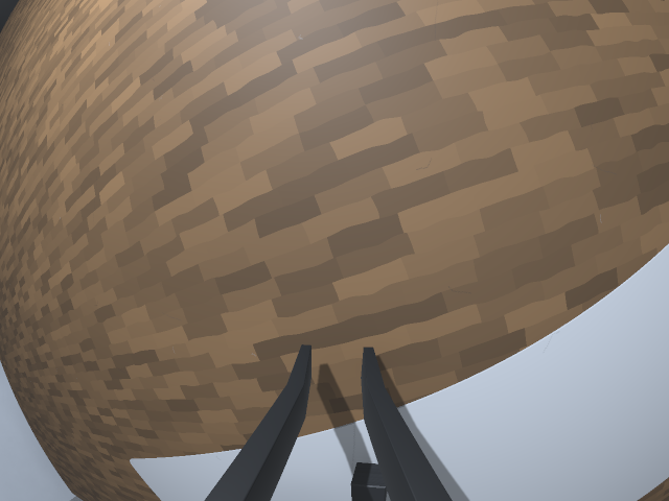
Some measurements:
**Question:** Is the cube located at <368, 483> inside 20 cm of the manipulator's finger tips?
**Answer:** yes

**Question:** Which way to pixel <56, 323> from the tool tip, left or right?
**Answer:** left

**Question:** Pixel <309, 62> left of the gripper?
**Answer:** yes

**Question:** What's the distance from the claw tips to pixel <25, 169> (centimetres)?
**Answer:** about 38.4 cm

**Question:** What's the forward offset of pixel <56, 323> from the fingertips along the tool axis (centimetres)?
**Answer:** about 6.4 cm

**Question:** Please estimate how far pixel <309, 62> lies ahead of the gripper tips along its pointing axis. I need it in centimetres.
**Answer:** about 2.8 cm

